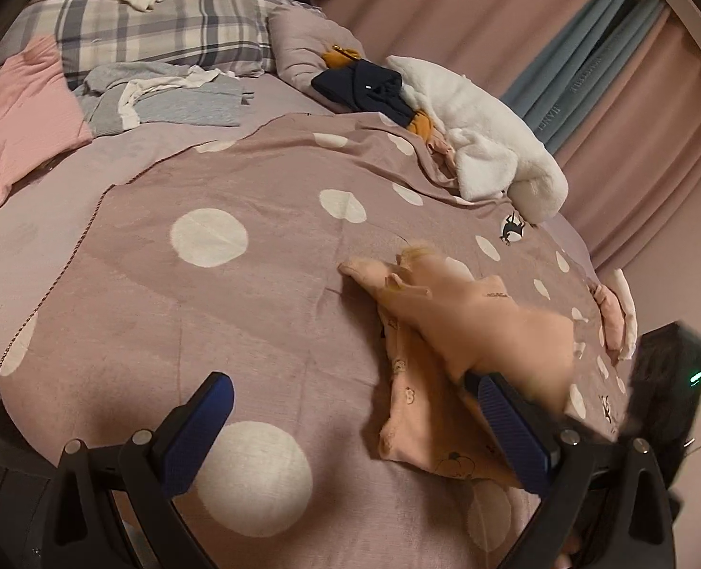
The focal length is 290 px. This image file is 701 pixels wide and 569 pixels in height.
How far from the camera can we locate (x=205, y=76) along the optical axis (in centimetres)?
35.0

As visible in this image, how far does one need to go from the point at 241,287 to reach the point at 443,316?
13.7 centimetres

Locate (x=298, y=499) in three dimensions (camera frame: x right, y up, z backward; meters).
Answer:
(-0.028, -0.113, -0.123)

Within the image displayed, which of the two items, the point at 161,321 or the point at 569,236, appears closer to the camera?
the point at 161,321

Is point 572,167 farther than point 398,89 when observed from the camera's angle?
Yes

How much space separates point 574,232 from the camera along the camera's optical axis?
3.629 ft

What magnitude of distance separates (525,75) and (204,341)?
150.9 cm

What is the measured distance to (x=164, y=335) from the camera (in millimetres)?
142

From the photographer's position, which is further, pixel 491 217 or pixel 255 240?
pixel 491 217

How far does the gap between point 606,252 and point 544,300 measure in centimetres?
126.1

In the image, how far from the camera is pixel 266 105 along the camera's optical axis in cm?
44.5

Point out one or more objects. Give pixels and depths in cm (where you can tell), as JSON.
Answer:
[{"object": "pink garment", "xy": [20, 122]}, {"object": "plaid pillow", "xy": [158, 27]}, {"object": "dotted mauve blanket", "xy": [216, 289], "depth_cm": 18.1}, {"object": "small peach garment", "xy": [455, 313], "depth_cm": 17.7}]

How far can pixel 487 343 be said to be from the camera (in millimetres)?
159

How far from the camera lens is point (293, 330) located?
7.61 inches

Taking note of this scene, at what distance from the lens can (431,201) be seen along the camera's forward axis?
50.8cm

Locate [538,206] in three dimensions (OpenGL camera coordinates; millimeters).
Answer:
(454, 193, -586)

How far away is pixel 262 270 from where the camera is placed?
0.21 metres

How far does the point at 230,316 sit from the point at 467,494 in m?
0.21
